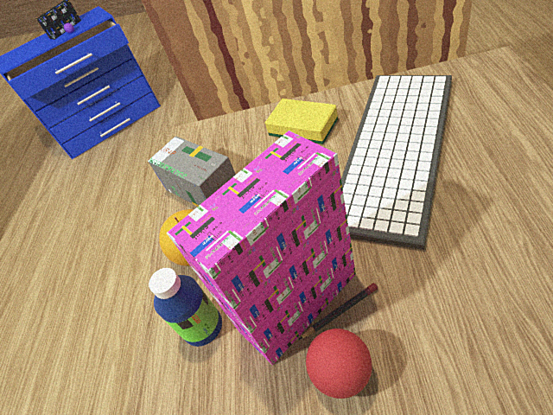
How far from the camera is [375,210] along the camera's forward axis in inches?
21.44

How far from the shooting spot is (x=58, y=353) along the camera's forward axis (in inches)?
51.56

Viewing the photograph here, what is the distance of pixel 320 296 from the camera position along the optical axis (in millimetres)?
465

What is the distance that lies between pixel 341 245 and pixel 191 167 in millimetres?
277

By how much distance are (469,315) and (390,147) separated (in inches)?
10.69

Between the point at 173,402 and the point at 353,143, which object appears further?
the point at 353,143

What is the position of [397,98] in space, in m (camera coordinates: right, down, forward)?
(0.206, -0.185, 0.683)

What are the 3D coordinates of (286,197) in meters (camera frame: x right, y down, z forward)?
(0.008, -0.008, 0.333)

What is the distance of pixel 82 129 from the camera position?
1.945 metres

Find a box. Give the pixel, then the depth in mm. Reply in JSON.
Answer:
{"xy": [191, 169], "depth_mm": 601}

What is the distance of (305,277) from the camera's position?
1.369ft

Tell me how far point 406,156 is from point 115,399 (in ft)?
3.528

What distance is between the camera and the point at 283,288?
0.396 metres

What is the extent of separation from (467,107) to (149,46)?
8.075 feet

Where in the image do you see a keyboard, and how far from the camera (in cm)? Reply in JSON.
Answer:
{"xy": [396, 160], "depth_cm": 59.4}

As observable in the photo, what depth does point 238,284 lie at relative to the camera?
339mm

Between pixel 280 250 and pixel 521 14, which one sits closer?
pixel 280 250

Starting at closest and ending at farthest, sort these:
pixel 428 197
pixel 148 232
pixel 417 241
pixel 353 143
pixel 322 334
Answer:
pixel 322 334, pixel 417 241, pixel 428 197, pixel 353 143, pixel 148 232

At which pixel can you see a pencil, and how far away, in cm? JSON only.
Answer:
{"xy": [340, 309], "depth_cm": 47.5}

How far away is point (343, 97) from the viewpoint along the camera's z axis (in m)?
0.747
